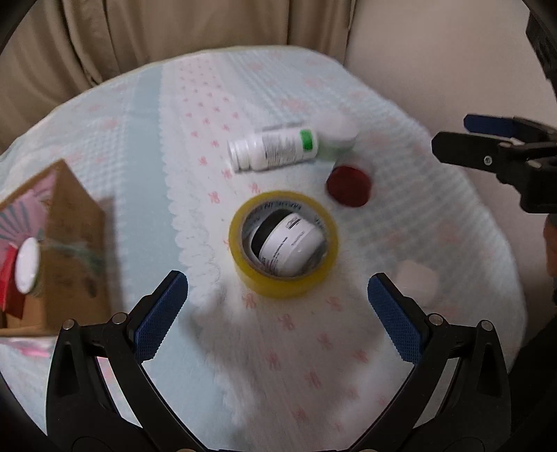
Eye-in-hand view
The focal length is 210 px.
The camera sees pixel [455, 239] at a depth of 22.4 centimetres.
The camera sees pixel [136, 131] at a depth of 28.0 centimetres.
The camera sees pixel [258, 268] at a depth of 15.3 centimetres.
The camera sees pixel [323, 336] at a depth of 16.0 centimetres.
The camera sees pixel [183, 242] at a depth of 19.6 centimetres.
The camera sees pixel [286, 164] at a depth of 26.2 centimetres.
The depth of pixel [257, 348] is 15.1 centimetres.
